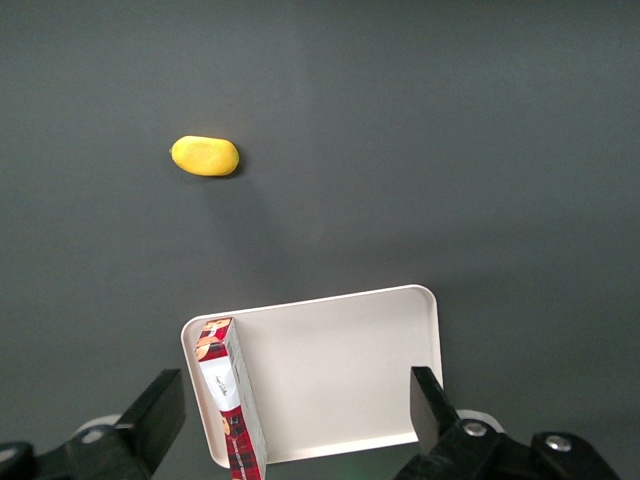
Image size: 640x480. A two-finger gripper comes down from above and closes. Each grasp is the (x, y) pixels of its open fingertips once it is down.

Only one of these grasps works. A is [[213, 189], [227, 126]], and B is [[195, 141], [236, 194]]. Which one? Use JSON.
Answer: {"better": "A", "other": "finger_hits_object"}

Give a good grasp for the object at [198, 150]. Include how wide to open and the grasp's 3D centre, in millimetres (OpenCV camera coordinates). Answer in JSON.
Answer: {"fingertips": [[207, 129], [207, 182]], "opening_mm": 68, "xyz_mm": [-153, -118, 513]}

